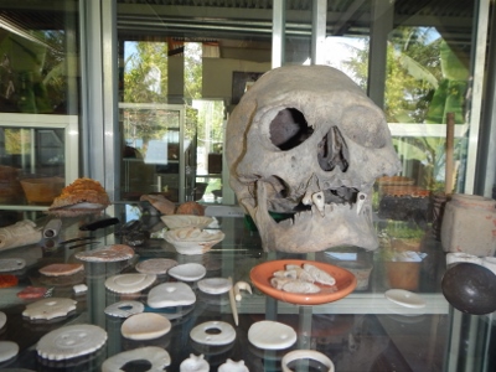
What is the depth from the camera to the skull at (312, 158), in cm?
39.3
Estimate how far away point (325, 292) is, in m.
0.25
